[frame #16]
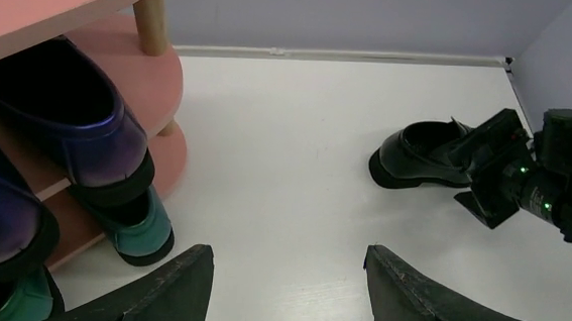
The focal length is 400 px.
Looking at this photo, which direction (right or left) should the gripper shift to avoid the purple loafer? right
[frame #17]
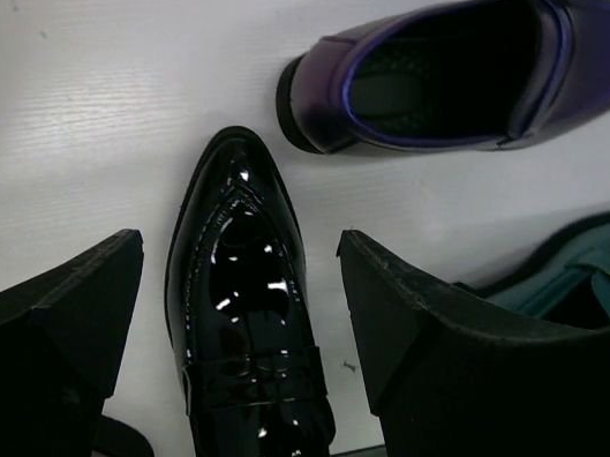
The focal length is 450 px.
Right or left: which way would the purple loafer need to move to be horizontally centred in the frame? left
